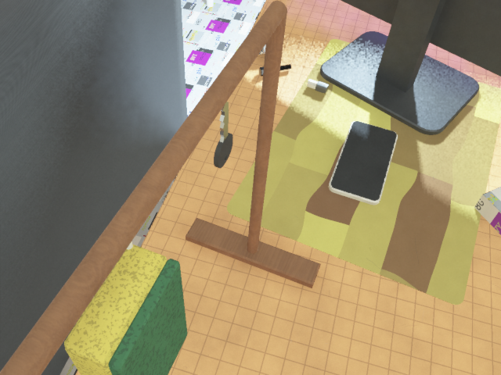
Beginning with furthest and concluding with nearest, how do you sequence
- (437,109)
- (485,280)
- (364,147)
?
(437,109) → (364,147) → (485,280)

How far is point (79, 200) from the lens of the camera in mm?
1010

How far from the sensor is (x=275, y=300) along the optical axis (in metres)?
0.57

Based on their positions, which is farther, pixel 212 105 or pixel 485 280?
pixel 485 280

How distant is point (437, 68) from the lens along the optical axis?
2.758 feet

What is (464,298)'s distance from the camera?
58.3 centimetres

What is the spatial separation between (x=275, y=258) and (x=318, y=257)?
0.06 m

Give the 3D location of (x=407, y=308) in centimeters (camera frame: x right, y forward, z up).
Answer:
(17.6, 57.1, -13.6)

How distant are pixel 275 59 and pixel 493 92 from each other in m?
0.58

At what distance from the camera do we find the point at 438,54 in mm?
884

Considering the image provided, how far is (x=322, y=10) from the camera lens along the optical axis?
37.48 inches

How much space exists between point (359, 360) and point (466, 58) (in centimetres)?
45.7

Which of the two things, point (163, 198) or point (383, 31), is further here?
point (163, 198)

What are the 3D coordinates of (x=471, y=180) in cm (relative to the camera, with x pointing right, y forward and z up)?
(30.4, 69.9, 0.9)

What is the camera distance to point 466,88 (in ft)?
2.66

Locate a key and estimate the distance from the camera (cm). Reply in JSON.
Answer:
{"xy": [225, 139], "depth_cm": 32.9}

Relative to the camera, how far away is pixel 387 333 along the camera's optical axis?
55.1 centimetres

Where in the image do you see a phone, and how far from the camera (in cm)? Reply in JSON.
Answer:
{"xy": [364, 162], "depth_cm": 69.8}

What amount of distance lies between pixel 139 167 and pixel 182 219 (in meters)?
0.69
